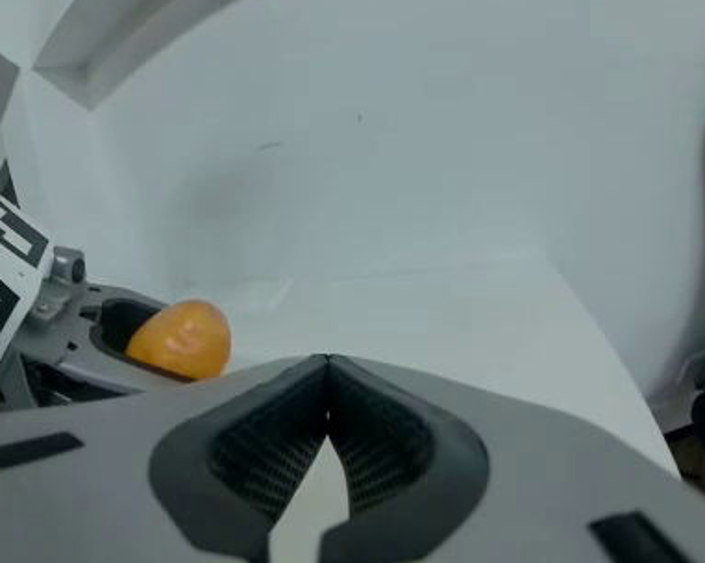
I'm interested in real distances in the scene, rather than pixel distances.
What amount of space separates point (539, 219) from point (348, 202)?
0.320 m

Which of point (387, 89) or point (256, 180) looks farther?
point (256, 180)

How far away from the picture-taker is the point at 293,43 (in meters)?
0.338

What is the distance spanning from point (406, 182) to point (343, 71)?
0.205 m

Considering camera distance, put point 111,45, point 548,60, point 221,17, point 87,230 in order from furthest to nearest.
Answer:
point 87,230 > point 111,45 > point 221,17 > point 548,60

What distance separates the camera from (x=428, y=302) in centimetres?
43.8

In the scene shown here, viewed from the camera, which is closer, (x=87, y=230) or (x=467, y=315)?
(x=467, y=315)

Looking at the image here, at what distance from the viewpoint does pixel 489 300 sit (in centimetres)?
39.7

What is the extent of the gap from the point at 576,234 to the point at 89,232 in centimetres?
110.7

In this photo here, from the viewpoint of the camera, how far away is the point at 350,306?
47.9cm

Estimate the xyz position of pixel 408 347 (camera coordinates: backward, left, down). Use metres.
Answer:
(-0.366, -0.071, 0.086)

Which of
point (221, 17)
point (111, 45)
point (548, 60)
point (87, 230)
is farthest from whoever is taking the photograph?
point (87, 230)

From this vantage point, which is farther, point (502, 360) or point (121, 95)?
point (121, 95)

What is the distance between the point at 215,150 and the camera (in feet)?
1.549

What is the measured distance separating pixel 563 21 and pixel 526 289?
15.85 inches

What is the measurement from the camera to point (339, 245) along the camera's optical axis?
51.1cm

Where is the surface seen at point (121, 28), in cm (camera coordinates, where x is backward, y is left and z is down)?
(-36.2, 56.2, -56.8)

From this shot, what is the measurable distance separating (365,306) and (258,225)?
0.267 m

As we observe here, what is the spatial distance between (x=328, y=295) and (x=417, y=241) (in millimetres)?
189

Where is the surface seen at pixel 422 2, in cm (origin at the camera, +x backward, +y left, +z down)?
(-27.0, -11.1, -38.9)

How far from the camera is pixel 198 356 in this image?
16.1 cm

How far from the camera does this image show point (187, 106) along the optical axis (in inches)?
17.14

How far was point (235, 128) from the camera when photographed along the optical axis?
439 millimetres
